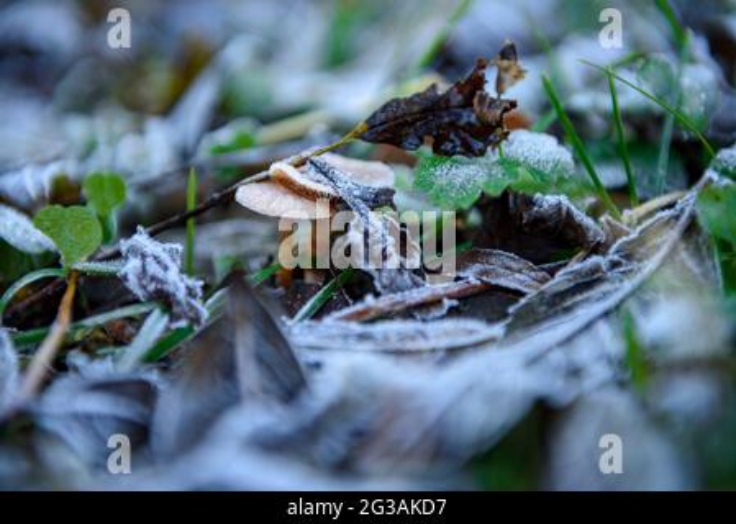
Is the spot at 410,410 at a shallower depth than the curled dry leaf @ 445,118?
yes
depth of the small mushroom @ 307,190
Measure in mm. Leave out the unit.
262
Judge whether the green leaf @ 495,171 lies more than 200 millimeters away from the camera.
yes
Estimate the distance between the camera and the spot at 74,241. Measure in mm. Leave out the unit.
264
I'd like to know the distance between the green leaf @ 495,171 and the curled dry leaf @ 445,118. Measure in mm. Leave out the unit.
21
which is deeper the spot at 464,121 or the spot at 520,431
spot at 464,121
